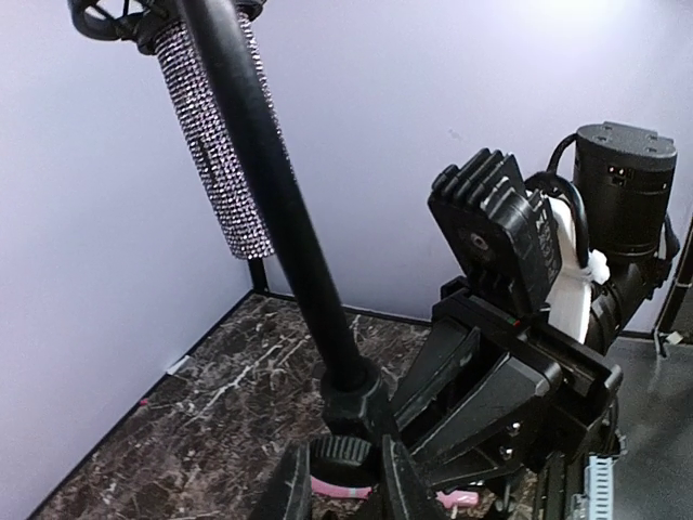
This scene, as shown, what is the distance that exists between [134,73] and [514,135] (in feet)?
2.31

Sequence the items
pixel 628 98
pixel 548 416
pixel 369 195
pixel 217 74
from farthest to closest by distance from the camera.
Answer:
pixel 369 195 > pixel 628 98 > pixel 548 416 > pixel 217 74

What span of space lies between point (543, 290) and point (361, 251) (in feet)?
2.42

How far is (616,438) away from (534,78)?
0.62m

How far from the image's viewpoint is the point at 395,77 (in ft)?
2.05

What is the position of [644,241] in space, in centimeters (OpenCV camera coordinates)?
(15.3, -1.0, 14.1)

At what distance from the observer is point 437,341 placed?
0.16 m

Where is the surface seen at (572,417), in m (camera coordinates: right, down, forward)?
(0.095, 0.063, 0.121)

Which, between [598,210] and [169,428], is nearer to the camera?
[598,210]

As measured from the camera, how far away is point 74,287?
0.52 m

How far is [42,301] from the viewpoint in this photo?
1.511ft

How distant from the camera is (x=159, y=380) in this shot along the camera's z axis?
70.6 cm

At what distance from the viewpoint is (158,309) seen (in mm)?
700

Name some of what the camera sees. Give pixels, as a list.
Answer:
- microphone (222, 141)

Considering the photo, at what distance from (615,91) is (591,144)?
528 mm

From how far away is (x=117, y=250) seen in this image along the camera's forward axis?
1.958ft

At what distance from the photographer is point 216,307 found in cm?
86.9

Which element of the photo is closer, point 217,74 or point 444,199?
point 217,74
